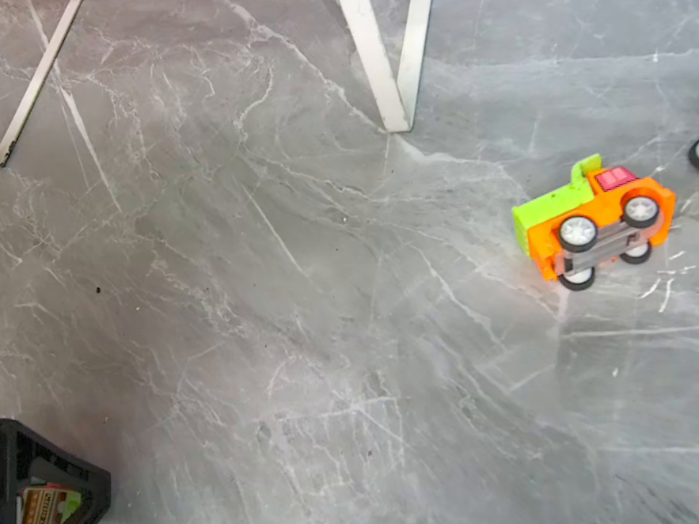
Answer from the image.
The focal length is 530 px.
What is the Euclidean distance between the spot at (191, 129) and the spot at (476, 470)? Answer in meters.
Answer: 0.235 m.
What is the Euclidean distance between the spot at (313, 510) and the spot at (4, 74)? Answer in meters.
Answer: 0.396 m.
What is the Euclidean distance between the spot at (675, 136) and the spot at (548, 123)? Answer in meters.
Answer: 0.050 m.
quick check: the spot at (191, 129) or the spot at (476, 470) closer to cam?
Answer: The spot at (476, 470).
